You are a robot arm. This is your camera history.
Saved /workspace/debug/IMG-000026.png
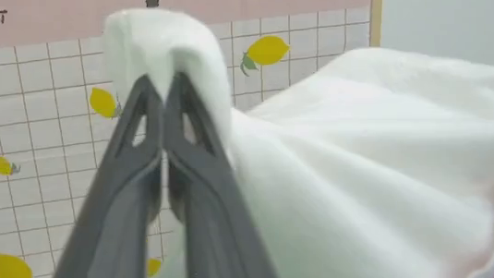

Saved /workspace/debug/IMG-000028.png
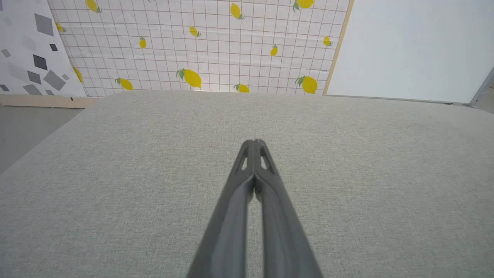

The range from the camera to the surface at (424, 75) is 103 cm.
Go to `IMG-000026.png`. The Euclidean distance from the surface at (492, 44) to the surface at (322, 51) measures 50 cm.
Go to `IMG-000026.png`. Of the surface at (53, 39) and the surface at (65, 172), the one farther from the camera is the surface at (65, 172).
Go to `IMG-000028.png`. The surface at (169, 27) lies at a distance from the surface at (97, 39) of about 31 cm.
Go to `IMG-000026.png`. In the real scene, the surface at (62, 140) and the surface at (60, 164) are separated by 4 cm, point to point.
